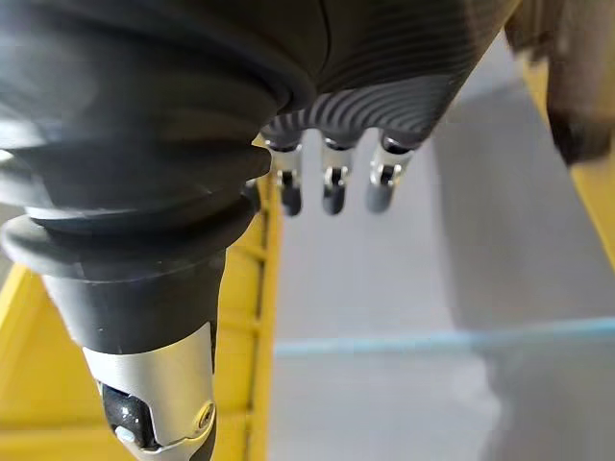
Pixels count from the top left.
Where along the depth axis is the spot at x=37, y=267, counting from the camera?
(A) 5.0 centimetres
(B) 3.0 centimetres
(A) 5.0 centimetres
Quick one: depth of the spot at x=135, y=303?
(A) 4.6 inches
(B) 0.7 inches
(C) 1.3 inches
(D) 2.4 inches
(D) 2.4 inches
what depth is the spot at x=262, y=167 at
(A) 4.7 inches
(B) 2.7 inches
(B) 2.7 inches
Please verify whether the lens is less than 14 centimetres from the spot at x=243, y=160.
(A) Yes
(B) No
(A) Yes
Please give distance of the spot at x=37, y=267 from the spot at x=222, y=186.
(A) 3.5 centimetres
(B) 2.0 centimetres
(A) 3.5 centimetres
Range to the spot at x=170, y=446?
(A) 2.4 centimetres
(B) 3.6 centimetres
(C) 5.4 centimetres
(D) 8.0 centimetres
(D) 8.0 centimetres
